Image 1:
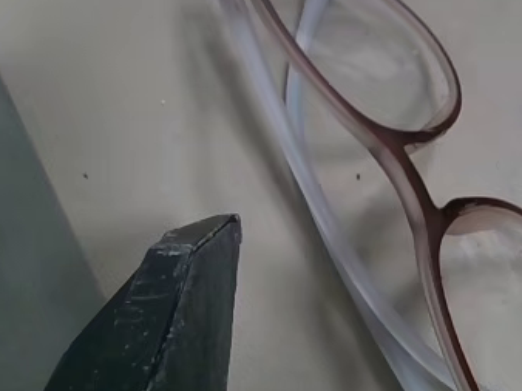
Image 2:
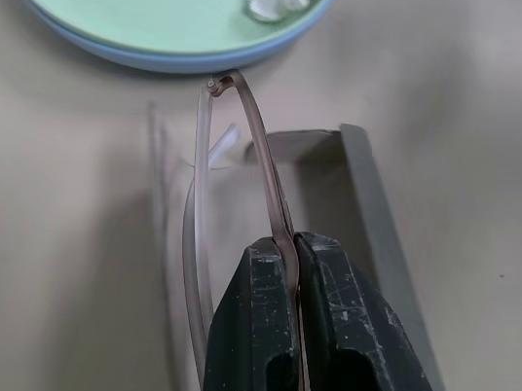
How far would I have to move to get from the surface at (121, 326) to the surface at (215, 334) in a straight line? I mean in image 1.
19 millimetres
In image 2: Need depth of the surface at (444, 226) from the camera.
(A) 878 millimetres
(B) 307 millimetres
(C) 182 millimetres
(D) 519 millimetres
(C)
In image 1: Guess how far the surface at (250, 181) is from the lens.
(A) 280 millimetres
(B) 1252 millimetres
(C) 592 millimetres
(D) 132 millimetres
(D)
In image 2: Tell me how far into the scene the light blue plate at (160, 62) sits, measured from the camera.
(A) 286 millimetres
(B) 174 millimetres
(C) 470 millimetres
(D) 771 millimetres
(B)
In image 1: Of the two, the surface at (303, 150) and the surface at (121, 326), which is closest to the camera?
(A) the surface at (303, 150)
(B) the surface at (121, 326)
(B)
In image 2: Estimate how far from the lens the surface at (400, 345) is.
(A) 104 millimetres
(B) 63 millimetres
(B)
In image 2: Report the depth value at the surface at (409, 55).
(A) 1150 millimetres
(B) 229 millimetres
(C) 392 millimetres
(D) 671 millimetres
(B)
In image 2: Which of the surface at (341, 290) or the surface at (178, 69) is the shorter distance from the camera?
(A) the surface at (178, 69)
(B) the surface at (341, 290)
(B)
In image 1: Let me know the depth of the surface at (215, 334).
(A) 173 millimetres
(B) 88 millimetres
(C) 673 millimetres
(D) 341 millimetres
(B)
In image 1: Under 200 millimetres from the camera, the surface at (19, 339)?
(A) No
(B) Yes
(B)
